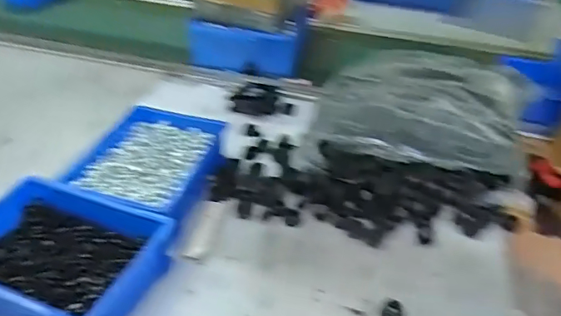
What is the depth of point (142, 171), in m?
0.615
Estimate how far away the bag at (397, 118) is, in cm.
71.4
